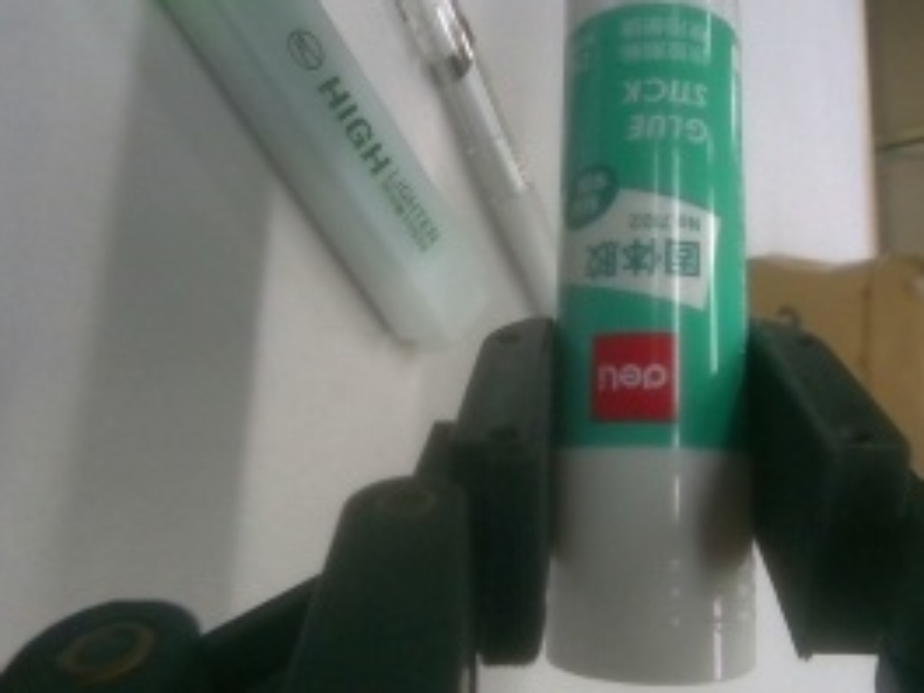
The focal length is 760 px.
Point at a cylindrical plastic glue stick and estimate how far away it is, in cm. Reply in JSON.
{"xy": [649, 589], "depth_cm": 7.2}
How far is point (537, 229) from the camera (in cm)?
19.3
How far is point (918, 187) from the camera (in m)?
1.61
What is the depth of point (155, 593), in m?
0.12
